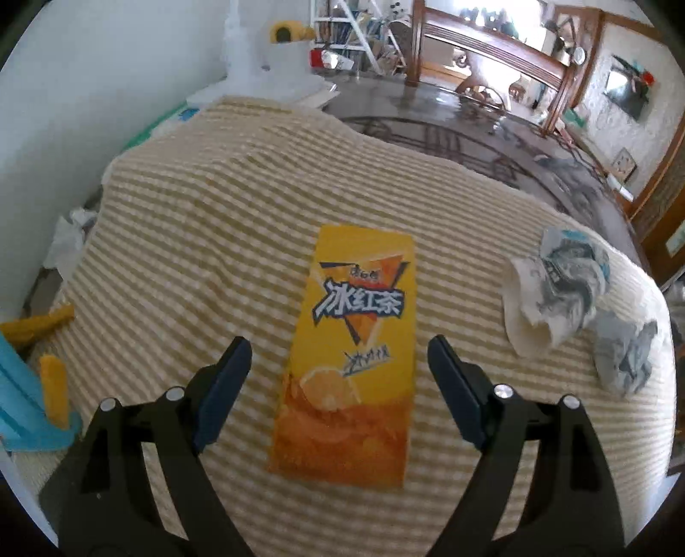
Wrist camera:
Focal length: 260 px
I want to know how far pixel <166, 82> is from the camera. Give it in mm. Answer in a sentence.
It's roughly 265 millimeters from the lens.

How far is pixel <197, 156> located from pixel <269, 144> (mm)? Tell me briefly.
Estimated: 69 millimeters.

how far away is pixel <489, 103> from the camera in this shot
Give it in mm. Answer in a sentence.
Pixel <489, 103> sits about 442 millimeters away.

